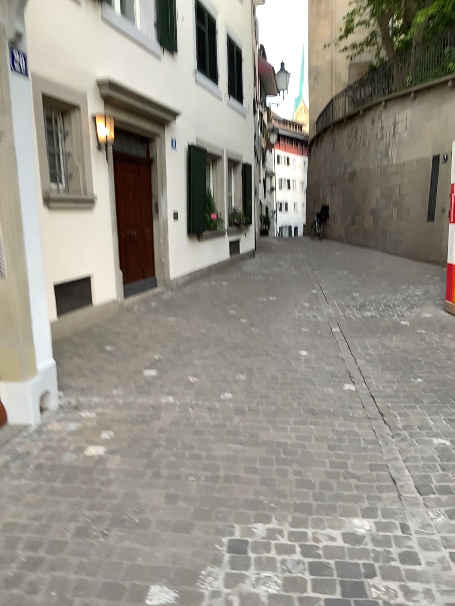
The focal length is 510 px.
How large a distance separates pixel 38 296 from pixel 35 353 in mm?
389

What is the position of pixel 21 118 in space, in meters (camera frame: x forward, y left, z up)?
(3.15, 1.29, 1.14)

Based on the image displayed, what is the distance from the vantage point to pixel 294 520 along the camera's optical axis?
2.38m

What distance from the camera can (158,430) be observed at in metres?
3.30

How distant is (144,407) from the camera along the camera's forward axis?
367 centimetres

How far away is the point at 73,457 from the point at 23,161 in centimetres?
187

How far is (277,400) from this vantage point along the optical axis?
384cm

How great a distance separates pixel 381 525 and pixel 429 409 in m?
1.46

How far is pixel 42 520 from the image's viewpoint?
2.38 meters

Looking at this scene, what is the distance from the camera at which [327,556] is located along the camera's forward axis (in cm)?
216

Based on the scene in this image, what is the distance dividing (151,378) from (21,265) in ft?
4.88

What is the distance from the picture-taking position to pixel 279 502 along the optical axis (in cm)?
253

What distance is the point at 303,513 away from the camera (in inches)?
95.9

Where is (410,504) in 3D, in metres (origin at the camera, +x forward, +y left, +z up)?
(2.50, -0.90, -1.01)

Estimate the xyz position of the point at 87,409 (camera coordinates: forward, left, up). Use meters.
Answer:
(3.62, 1.01, -0.78)

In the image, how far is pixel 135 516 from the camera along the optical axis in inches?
95.2

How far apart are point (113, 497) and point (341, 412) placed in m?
1.76

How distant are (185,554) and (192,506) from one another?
0.34m
